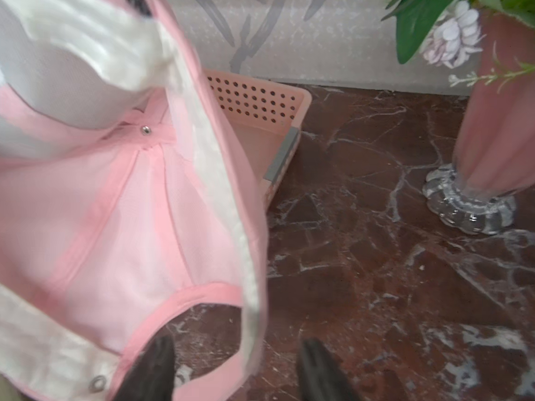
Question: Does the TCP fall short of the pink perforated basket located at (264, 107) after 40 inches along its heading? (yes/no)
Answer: no

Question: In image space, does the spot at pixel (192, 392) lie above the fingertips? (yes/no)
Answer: No.

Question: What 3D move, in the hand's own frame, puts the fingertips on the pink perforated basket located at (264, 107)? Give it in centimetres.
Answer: In the end effector's own frame, reaching the pink perforated basket located at (264, 107) takes a move of 4.1 centimetres right, 4.2 centimetres down and 39.4 centimetres forward.

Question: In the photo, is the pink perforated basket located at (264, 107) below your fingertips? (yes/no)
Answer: No.

